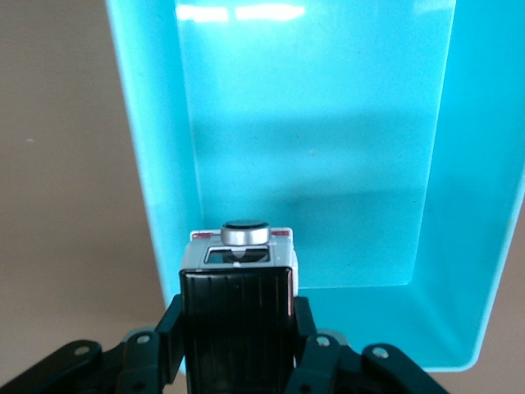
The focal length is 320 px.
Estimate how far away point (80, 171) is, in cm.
30.1
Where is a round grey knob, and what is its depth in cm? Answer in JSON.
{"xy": [238, 233], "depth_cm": 13.3}
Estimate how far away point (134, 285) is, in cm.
34.8
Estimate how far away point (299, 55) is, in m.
0.26
